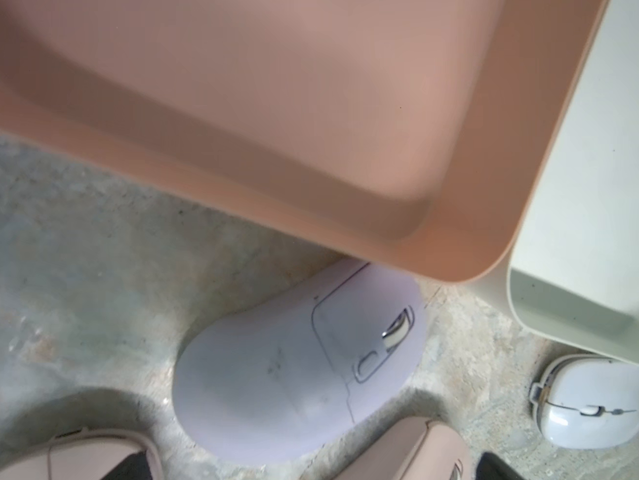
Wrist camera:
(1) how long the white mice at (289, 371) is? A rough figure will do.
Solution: 11 cm.
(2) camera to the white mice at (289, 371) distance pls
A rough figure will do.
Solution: 11 cm.
